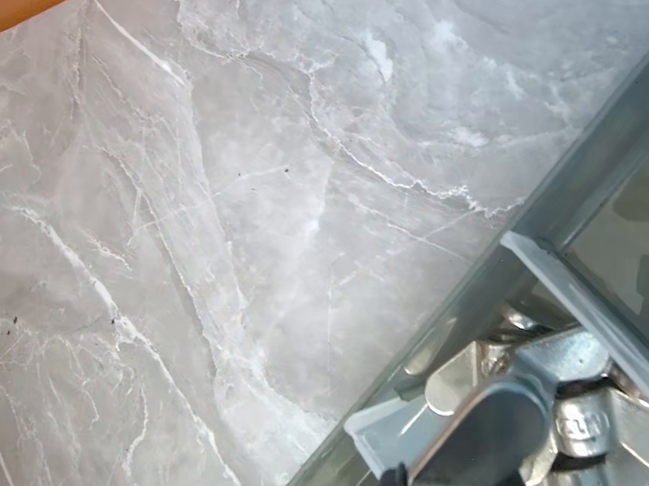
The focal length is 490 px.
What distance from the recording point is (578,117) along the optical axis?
0.16m

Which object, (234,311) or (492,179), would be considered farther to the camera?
(234,311)

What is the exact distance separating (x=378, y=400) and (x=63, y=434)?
0.795 ft

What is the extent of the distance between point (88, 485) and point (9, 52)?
0.917 feet

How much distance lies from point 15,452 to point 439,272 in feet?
0.97

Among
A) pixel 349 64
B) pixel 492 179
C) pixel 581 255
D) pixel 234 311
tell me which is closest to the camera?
pixel 581 255

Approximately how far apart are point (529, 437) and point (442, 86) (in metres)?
0.15

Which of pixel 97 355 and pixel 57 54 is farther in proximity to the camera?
pixel 57 54

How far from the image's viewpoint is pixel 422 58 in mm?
199

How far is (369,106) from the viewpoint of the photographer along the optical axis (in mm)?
215

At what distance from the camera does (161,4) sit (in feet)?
1.01

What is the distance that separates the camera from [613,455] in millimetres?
129

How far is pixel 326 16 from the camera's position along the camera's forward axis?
0.23 meters

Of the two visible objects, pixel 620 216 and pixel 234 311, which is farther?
pixel 234 311

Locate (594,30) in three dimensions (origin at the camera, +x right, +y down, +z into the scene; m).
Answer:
(0.097, -0.072, 0.155)

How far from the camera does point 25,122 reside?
0.38 metres

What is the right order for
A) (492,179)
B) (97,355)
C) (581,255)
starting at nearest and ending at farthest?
(581,255) < (492,179) < (97,355)

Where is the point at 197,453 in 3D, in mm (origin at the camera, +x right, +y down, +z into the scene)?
(-56, 94, 263)

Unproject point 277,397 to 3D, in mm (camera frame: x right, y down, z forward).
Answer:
(-18, 64, 235)

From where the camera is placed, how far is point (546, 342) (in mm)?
131

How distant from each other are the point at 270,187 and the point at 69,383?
0.17 m

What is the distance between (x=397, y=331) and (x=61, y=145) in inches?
10.19

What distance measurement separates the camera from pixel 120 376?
301 mm
